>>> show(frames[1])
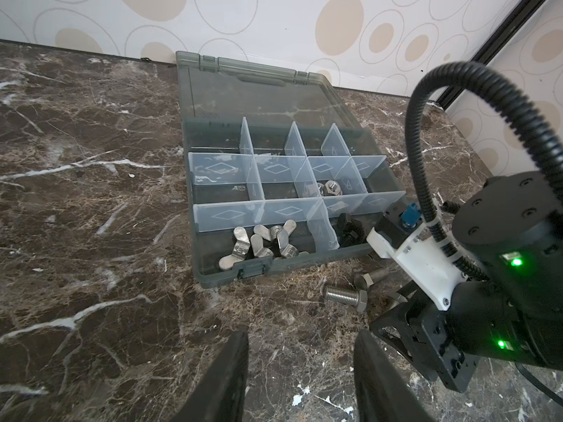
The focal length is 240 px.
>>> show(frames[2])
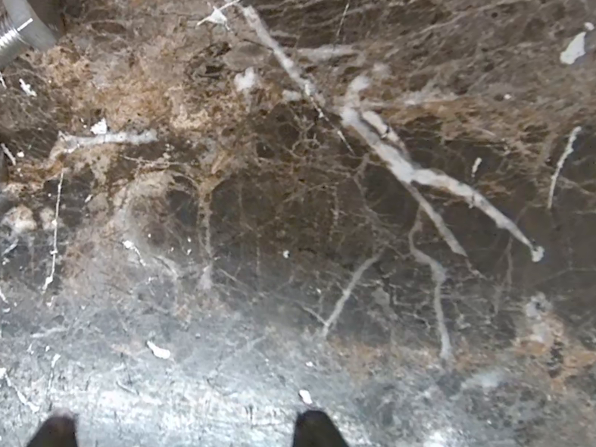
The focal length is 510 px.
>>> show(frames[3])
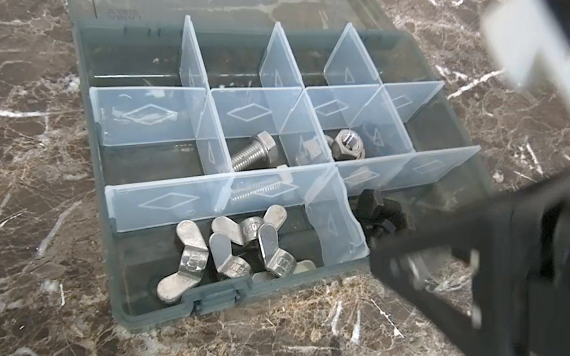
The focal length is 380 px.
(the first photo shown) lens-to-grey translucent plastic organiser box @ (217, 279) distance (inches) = 8.7
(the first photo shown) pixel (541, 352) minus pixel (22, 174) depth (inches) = -5.2
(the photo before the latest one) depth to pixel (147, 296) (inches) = 7.9
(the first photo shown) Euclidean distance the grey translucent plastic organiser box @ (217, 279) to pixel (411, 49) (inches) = 26.0
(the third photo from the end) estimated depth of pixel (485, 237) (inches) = 4.9
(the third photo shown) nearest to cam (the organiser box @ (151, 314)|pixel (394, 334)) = organiser box @ (151, 314)
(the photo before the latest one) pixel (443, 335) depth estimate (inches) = 8.0
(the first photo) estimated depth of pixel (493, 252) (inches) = 4.7
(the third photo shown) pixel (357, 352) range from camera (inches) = 10.3
